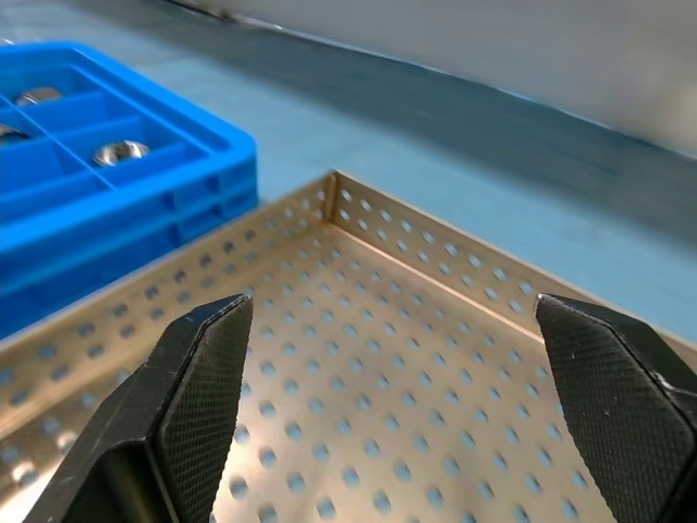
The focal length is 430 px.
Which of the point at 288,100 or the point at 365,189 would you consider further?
the point at 288,100

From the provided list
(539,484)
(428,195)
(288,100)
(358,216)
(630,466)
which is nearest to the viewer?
(630,466)

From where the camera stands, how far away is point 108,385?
0.600 ft

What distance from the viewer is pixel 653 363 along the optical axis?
0.066 meters

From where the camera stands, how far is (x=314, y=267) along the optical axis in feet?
0.842

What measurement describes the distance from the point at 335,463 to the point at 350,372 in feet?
0.146

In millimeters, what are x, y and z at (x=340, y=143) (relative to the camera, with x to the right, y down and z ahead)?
(-3, -105, 380)

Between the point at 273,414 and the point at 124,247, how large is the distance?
103mm

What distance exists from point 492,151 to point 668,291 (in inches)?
7.52

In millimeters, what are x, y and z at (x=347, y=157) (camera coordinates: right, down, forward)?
(3, -88, 360)

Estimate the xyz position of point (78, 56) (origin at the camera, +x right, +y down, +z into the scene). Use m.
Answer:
(-0.203, -0.157, 0.321)

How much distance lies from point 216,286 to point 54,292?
7.2 centimetres

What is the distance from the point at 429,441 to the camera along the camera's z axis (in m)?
0.181

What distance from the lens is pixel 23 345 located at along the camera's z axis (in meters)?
0.153

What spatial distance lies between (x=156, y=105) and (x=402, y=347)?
0.706ft

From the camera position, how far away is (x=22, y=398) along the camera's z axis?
0.534 feet

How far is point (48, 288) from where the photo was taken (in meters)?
0.180

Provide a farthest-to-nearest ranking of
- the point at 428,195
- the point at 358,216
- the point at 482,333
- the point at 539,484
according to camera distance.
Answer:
the point at 428,195
the point at 358,216
the point at 482,333
the point at 539,484

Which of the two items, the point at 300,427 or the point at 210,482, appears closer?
the point at 210,482

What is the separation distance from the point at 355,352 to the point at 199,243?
9.2cm

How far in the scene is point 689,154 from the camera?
1.470ft

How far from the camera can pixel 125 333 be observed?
190mm

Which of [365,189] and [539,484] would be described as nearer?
[539,484]
